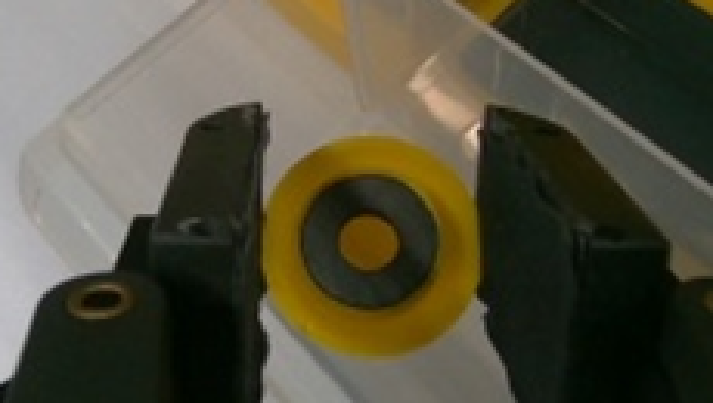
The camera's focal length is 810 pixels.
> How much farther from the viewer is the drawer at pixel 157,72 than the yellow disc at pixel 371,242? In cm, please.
My estimate is 6.0 cm.
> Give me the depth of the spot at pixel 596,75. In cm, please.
Looks like 22.5 cm.
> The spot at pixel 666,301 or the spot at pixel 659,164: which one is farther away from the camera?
The more distant is the spot at pixel 659,164.
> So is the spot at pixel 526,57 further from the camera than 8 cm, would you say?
Yes.
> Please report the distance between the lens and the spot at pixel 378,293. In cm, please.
Looks like 8.8 cm.
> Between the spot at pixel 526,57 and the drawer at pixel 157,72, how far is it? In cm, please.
I'd say 6.8 cm.
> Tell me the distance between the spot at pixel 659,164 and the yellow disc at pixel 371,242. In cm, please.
Approximately 6.6 cm.
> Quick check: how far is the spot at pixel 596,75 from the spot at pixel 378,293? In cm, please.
Close to 15.7 cm.
